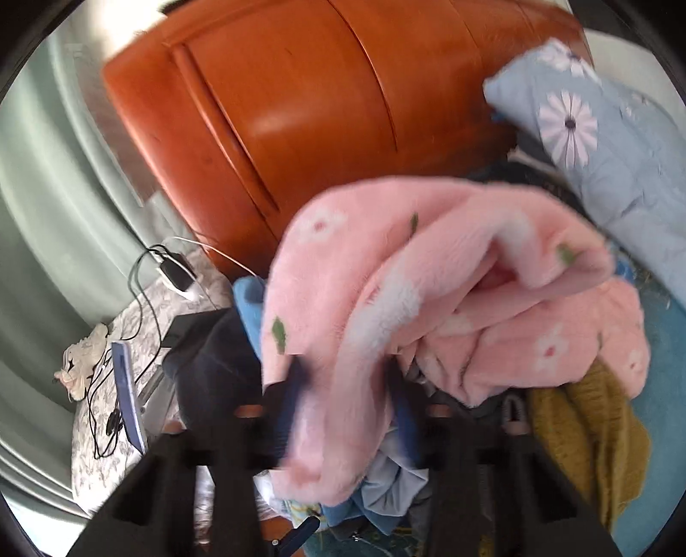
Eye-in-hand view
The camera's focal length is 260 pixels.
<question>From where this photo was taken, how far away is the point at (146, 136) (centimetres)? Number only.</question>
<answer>24.4</answer>
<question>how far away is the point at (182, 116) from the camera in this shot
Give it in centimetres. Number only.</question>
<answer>25.0</answer>
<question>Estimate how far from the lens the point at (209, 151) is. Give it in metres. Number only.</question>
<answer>0.304</answer>
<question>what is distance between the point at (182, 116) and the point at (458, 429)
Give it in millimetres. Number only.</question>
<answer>425</answer>
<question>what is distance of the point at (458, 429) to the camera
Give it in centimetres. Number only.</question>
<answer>6.7</answer>
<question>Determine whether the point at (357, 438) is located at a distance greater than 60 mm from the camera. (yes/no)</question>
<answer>Yes</answer>
